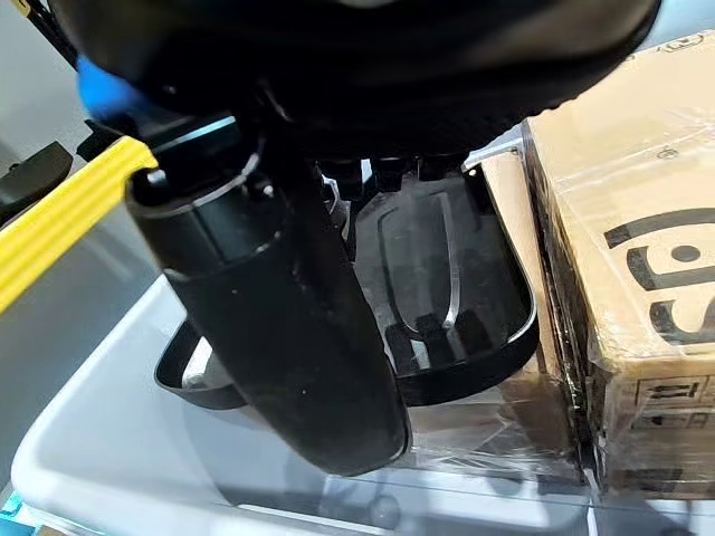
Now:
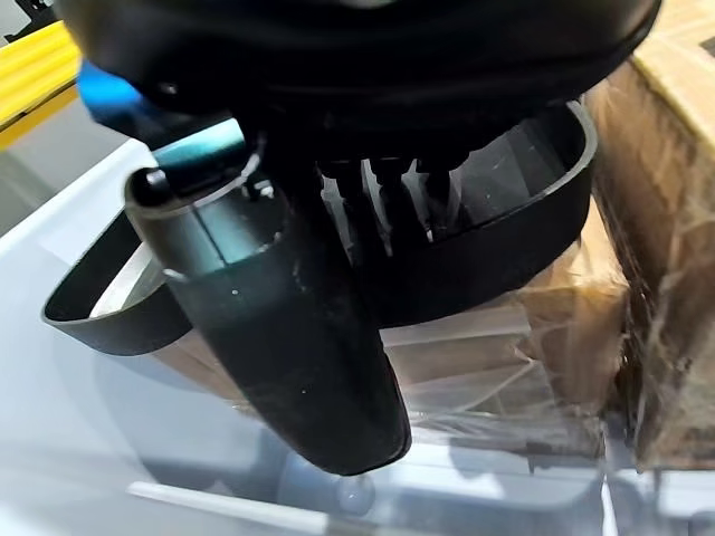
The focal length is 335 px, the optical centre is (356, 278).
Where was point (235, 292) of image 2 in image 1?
on the gripper
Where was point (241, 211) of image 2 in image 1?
on the gripper
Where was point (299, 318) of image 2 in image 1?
on the gripper
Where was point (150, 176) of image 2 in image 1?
on the gripper
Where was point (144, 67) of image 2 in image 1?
on the gripper
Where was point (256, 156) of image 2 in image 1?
on the gripper
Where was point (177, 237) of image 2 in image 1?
on the gripper
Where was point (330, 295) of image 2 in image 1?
on the gripper
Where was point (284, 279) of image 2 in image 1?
on the gripper
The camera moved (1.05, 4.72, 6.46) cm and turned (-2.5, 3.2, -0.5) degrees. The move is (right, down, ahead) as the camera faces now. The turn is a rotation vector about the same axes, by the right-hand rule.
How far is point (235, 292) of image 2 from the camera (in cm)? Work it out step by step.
Same point in image 1: it moves with the camera, so can't triangulate
Estimated depth ≈ 5.9 cm
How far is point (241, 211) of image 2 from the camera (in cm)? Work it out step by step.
Same point in image 1: it moves with the camera, so can't triangulate
Estimated depth ≈ 5.7 cm
